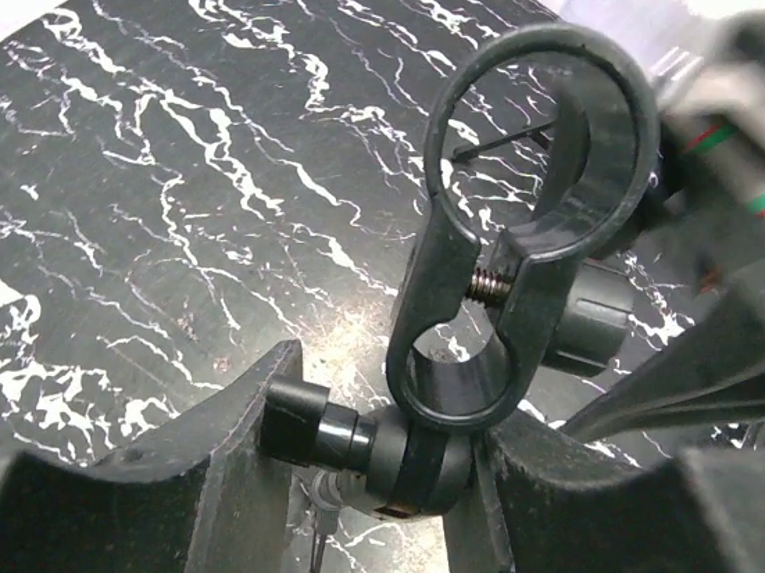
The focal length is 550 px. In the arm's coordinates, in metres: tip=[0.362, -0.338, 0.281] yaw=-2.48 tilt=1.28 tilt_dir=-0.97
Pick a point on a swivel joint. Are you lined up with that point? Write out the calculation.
Swivel joint: at (418, 455)
Going straight down, the gripper lands at: (364, 358)
Offset right in the image ≈ 0.001 m
Offset up in the image ≈ -0.031 m
Image right, in the arm's axes = (cos(yaw), sin(yaw)) = (cos(-2.48), sin(-2.48)) = (-0.789, -0.614)
Image up, in the arm's axes = (-sin(yaw), cos(yaw)) = (0.614, -0.789)
Move = offset right · image right + offset up · image up = 0.001 · (-0.789, -0.614) + (-0.031) · (0.614, -0.789) = (-0.020, 0.024) m
New position = tip + move = (0.362, -0.338) + (-0.020, 0.024) = (0.342, -0.314) m
Distance to move = √((-0.020)² + 0.024²) = 0.031 m
Lined up (within 0.02 m)? 0.031 ≥ 0.02, so no
